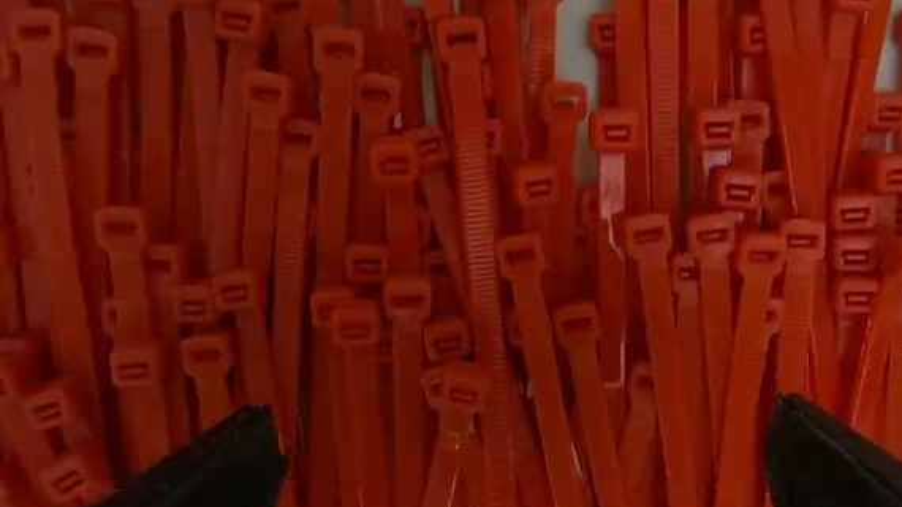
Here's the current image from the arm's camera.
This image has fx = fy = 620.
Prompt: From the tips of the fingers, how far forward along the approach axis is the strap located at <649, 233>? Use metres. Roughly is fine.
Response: Approximately 0.04 metres

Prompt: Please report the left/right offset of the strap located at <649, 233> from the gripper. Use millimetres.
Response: 26 millimetres to the right

